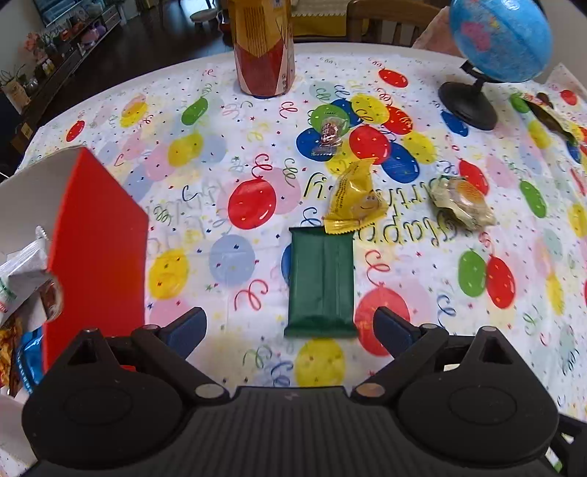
Q1. Turn the image upside down: which of the bottle near (261, 27) or the dark green snack packet near (321, 275) would now appear lower?
A1. the bottle

Q2. If a laser pointer's dot moved from the bottle near (261, 27) to the yellow packet near (355, 206) on a screen displaying this picture, would it travel right or left?
A2. right

Q3. If a card slides sideways across the lens and the small candy near (455, 194) is still visible after the bottle near (261, 27) is hidden, which side did the card come from, left or right?
A3. left

